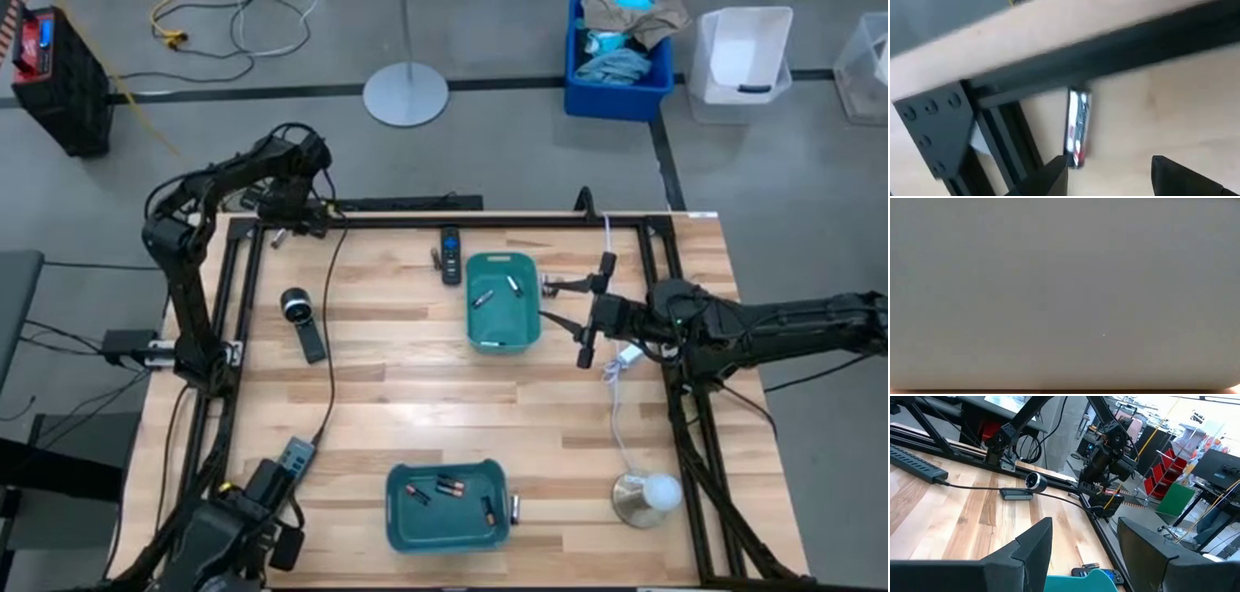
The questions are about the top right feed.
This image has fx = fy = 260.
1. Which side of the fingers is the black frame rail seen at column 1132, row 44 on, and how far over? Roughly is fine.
1 centimeter to the right
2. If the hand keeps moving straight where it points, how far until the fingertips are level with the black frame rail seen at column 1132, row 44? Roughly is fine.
2 centimeters
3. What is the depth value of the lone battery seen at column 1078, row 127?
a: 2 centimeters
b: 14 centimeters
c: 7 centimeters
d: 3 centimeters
b
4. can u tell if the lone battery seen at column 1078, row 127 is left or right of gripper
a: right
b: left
b
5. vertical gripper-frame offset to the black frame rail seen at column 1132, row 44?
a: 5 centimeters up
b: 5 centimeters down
a
